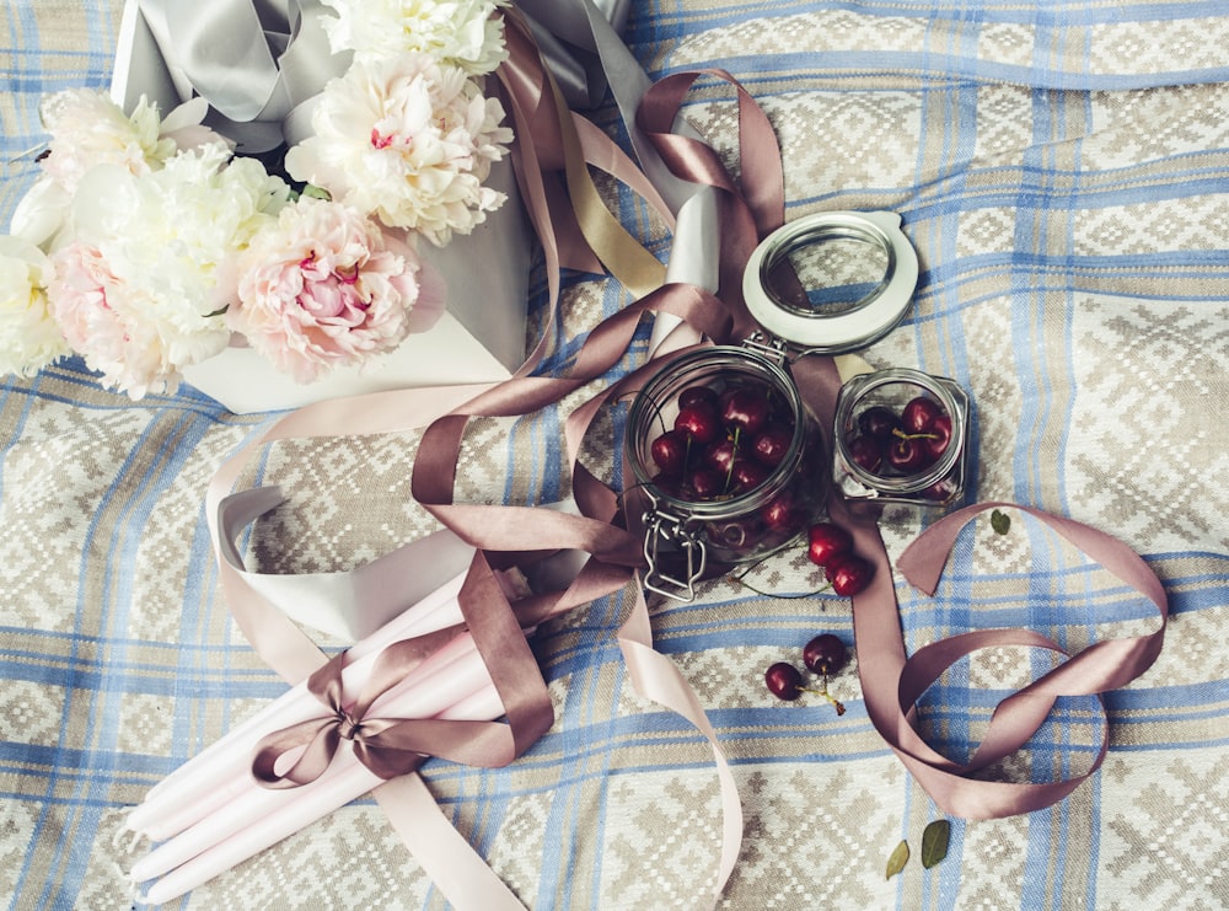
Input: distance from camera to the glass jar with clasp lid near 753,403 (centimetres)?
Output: 83.2
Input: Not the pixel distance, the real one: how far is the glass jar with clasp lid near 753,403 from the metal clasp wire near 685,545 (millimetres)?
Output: 81
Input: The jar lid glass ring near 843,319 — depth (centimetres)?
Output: 88.0
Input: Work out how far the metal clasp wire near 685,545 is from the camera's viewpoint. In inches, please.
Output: 32.8
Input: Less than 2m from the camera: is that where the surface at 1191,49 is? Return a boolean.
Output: True
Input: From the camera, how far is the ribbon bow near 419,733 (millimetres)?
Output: 841
